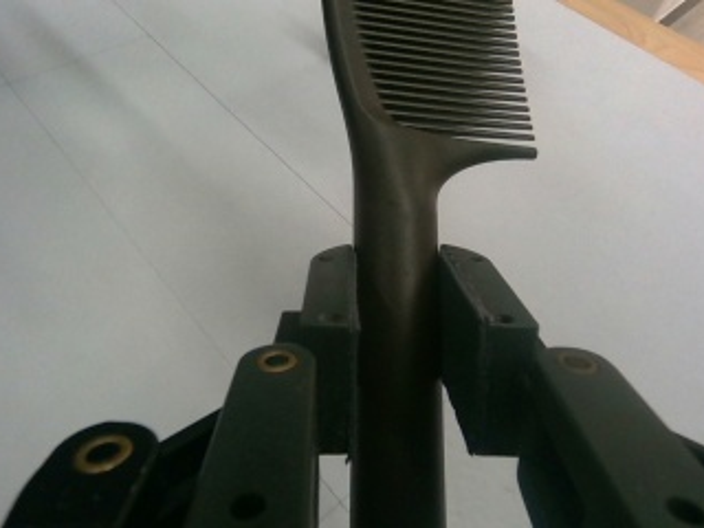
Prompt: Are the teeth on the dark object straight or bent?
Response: Straight

Prompt: Estimate the true distance between point (113, 438) and the comb located at (449, 75). Use inches. Digits only.
Response: 3.4

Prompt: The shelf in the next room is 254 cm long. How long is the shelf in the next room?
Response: 254 cm

Prompt: For my depth test, please say which of point (192, 126) and the comb located at (449, 75) is the farther object.
Response: point (192, 126)

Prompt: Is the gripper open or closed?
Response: Closed on the handle

Prompt: In the actual world, point (192, 126) is how far from point (170, 414) (inches)? Digits only.
Response: 6.7

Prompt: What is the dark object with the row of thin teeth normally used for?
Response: It is used for combing hair.

